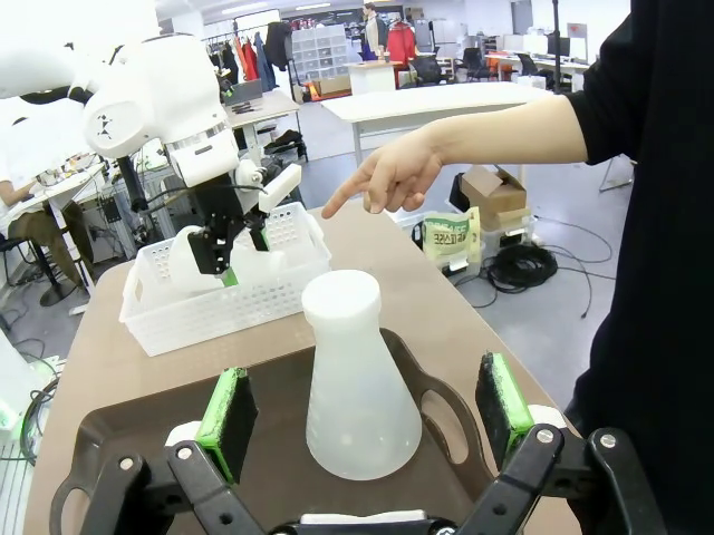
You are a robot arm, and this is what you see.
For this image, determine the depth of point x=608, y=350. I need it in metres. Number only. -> 0.344
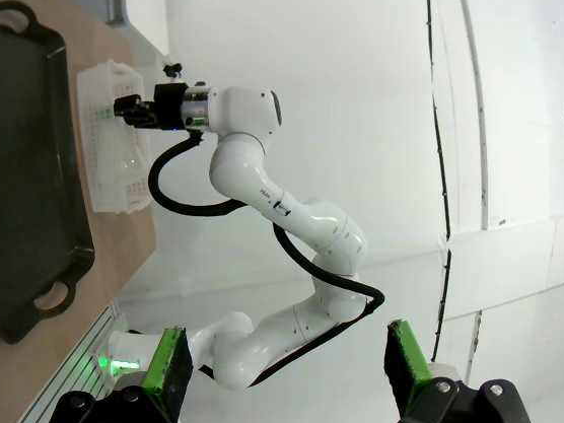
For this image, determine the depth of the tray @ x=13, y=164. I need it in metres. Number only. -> 0.382
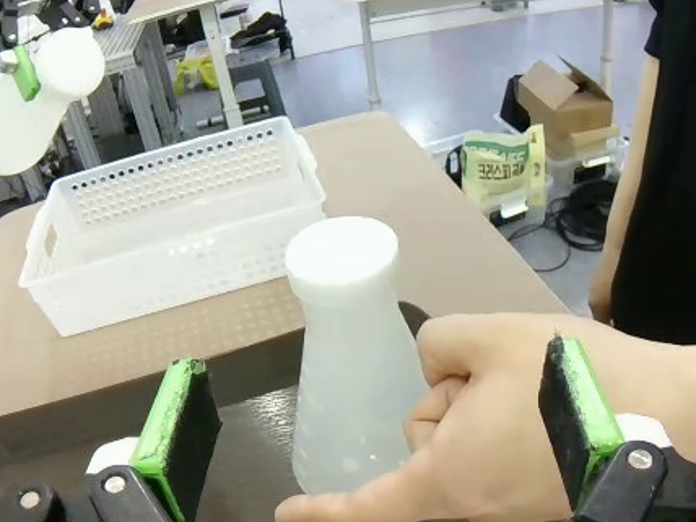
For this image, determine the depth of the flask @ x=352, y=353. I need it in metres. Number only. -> 0.257
